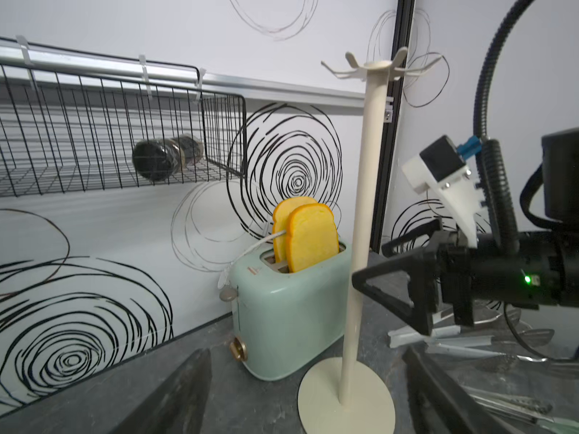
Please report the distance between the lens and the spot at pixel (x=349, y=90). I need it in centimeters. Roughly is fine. Approximately 59 centimeters.
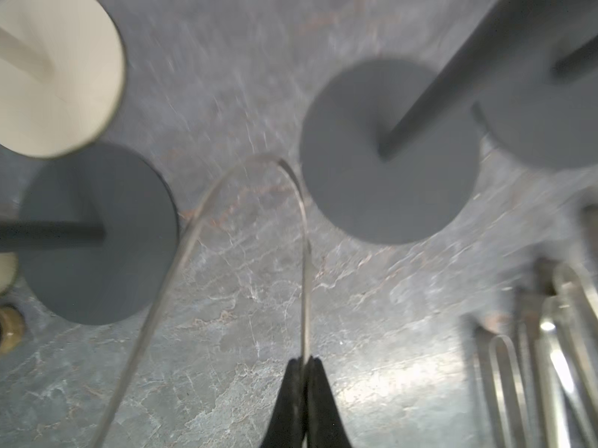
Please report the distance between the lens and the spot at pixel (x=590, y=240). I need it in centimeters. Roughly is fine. Approximately 19 centimeters.
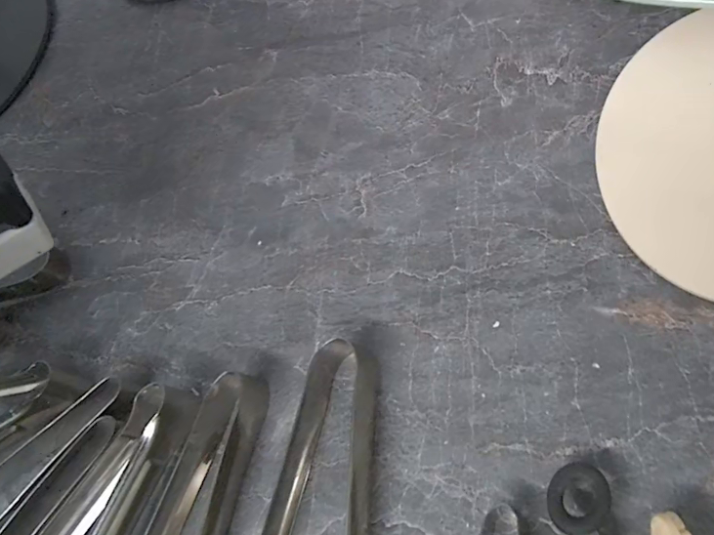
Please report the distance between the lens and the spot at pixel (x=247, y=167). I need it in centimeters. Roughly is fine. Approximately 38 centimeters.
